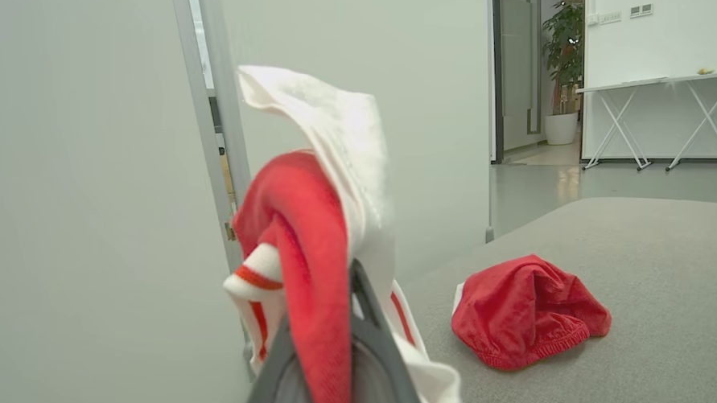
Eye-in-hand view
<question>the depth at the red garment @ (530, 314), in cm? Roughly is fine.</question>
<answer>~43 cm</answer>
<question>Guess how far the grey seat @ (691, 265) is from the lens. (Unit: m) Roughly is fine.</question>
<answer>~0.63 m</answer>
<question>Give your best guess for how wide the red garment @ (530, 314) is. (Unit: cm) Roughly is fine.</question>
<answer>~16 cm</answer>
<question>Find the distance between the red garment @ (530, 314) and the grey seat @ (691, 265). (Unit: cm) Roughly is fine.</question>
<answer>~43 cm</answer>
